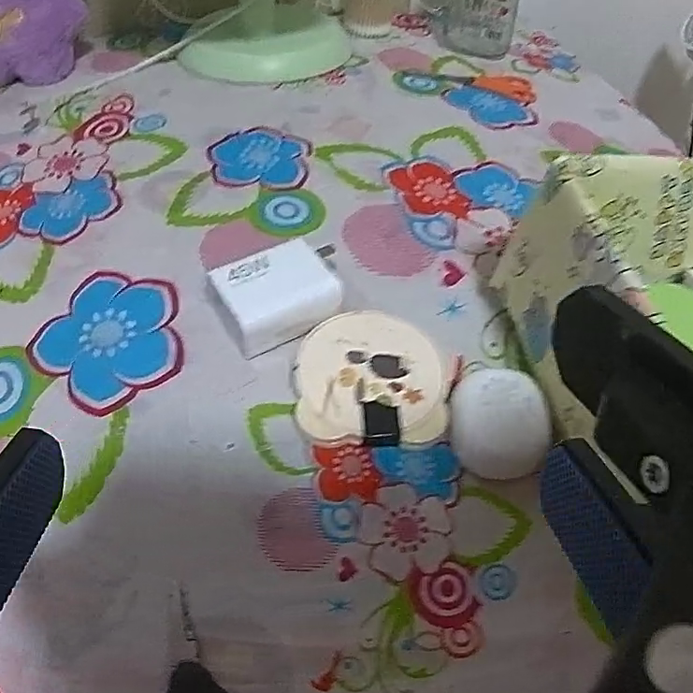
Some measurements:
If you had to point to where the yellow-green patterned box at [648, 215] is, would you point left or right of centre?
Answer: Right.
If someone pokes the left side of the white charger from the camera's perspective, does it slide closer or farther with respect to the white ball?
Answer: Closer.
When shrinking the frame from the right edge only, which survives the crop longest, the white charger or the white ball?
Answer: The white charger.
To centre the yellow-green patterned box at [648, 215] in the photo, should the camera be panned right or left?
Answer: Right.
